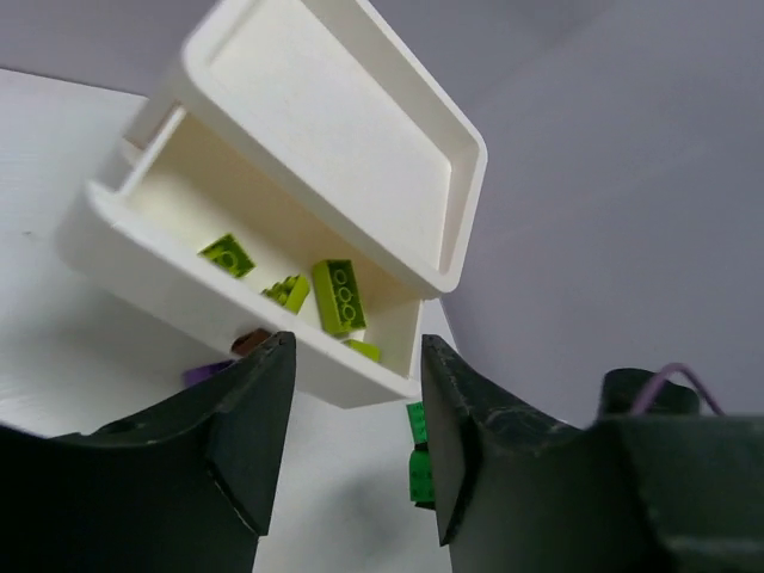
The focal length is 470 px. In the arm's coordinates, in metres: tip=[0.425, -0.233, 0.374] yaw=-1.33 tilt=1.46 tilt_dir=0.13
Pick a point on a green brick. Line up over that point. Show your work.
Green brick: at (227, 253)
Going straight down, the gripper lands at: (46, 471)
Gap right in the picture ≈ 0.027 m
Gap up in the picture ≈ 0.130 m
Picture right, in the arm's axes = (cos(yaw), sin(yaw)) = (cos(-1.33), sin(-1.33)) = (0.238, -0.971)
Picture up, in the arm's axes = (-sin(yaw), cos(yaw)) = (0.971, 0.238)
Move = gap right × picture right + gap up × picture up = 0.027 × (0.238, -0.971) + 0.130 × (0.971, 0.238) = (0.133, 0.005) m
Goal = tip + move = (0.425, -0.233) + (0.133, 0.005) = (0.558, -0.228) m
Distance to move = √(0.133² + 0.005²) = 0.133 m
Lined up before the move (within 0.02 m)? 0.133 ≥ 0.02, so no
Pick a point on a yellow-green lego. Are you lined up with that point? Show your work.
Yellow-green lego: at (338, 295)
Going straight down, the gripper lands at: (46, 471)
Gap right in the picture ≈ 0.130 m
Gap up in the picture ≈ 0.137 m
Picture right, in the arm's axes = (cos(yaw), sin(yaw)) = (cos(-1.33), sin(-1.33)) = (0.238, -0.971)
Picture up, in the arm's axes = (-sin(yaw), cos(yaw)) = (0.971, 0.238)
Move = gap right × picture right + gap up × picture up = 0.130 × (0.238, -0.971) + 0.137 × (0.971, 0.238) = (0.164, -0.094) m
Goal = tip + move = (0.425, -0.233) + (0.164, -0.094) = (0.589, -0.327) m
Distance to move = √(0.164² + (-0.094)²) = 0.189 m
Lined up (within 0.02 m)? 0.189 ≥ 0.02, so no
